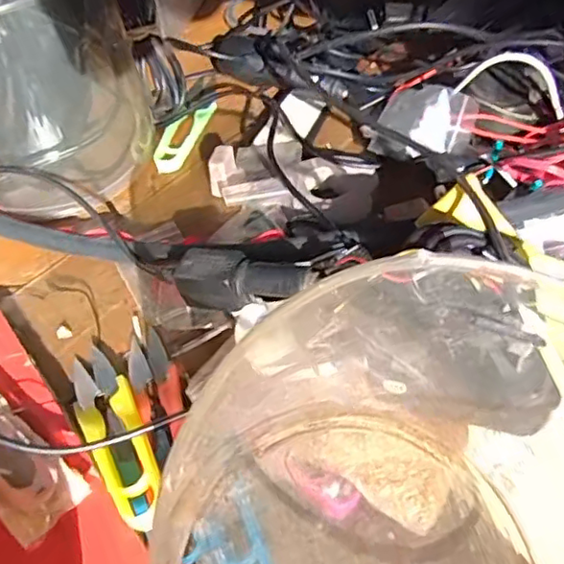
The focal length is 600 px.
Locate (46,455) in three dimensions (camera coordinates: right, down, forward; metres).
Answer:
(-0.093, 0.068, 0.236)

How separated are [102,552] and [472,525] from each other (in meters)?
0.14

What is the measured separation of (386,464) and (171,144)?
0.801 feet

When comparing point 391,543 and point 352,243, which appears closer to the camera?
point 391,543

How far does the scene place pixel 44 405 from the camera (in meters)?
0.26

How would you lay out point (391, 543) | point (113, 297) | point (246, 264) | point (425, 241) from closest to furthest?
point (391, 543) → point (425, 241) → point (246, 264) → point (113, 297)

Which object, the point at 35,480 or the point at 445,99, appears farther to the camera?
the point at 445,99

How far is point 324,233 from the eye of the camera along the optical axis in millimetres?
289

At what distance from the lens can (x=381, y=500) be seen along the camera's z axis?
0.23 metres

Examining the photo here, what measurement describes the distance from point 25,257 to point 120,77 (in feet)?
0.46

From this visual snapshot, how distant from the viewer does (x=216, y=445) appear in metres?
0.24

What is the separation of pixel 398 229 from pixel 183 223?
124 mm

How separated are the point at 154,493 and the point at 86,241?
0.14m

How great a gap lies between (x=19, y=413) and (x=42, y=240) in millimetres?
104

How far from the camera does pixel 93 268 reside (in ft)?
1.06

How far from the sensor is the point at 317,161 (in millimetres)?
344

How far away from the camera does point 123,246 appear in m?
0.31

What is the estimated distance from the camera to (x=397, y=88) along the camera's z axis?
35.5 cm

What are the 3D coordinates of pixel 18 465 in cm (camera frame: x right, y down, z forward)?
(-10.5, 7.3, 23.9)

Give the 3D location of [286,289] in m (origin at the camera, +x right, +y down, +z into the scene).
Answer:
(0.002, 0.003, 0.253)

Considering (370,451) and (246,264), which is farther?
(246,264)

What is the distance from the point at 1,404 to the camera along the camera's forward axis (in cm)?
25.9

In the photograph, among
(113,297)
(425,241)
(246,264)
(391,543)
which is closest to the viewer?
(391,543)
